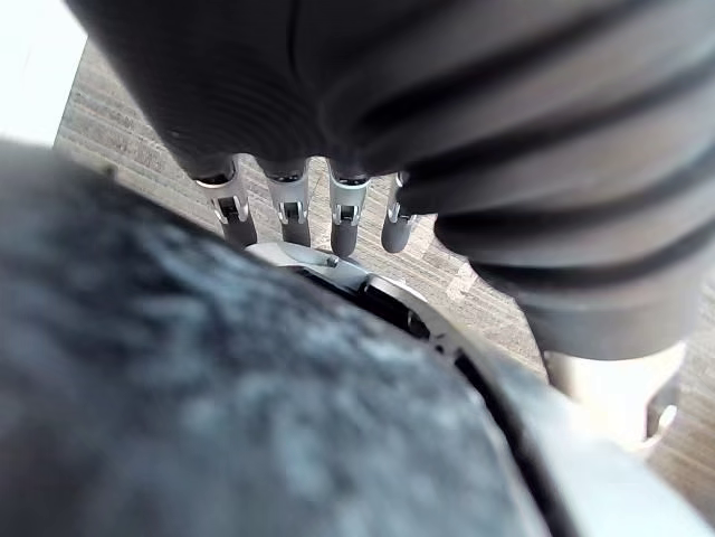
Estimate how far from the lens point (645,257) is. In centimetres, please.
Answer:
Around 6.8 cm
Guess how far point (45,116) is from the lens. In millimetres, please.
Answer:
Around 580 mm
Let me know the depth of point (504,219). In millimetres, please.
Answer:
Around 73 mm
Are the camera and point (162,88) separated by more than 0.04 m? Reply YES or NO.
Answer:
YES
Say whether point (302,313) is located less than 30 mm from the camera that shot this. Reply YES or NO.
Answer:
NO
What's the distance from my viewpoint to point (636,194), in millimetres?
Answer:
Around 61 mm
